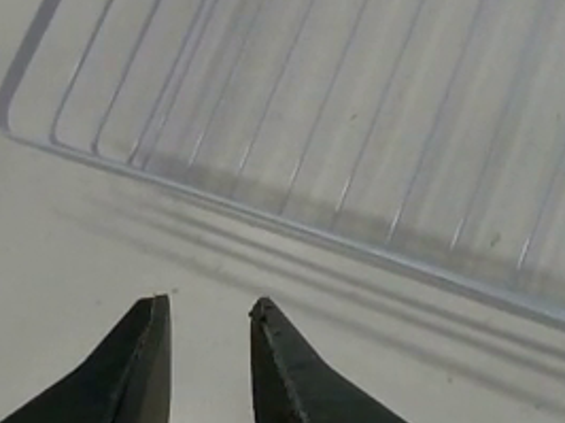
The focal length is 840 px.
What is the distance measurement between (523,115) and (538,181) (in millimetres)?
35

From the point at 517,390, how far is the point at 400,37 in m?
0.192

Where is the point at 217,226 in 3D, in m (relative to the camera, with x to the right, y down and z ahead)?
(-0.036, 0.008, 0.458)

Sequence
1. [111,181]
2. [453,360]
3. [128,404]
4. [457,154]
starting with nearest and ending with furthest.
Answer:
[128,404] < [453,360] < [457,154] < [111,181]

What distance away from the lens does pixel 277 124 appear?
465 mm

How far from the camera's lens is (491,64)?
42.5 cm

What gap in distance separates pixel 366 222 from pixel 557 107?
10.5 cm

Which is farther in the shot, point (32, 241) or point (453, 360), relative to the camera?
point (32, 241)

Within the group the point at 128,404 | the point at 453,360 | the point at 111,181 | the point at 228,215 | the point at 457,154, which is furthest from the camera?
the point at 111,181

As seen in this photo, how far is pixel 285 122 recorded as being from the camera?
46.2 cm

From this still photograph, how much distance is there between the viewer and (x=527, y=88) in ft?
1.355

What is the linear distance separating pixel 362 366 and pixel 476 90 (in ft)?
0.484

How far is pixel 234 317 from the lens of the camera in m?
0.436

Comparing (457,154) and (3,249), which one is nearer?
(457,154)

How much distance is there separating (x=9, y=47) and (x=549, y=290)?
39.9 cm

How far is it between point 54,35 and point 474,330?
348mm

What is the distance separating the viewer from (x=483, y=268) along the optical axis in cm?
39.3

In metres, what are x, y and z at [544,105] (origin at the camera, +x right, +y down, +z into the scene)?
(0.124, -0.051, 0.407)

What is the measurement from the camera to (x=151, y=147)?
0.494 m

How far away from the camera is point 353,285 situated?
0.415 meters

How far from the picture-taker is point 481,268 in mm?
393

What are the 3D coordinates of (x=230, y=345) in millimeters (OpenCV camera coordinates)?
(-27, 69, 431)

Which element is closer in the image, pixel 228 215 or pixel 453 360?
pixel 453 360
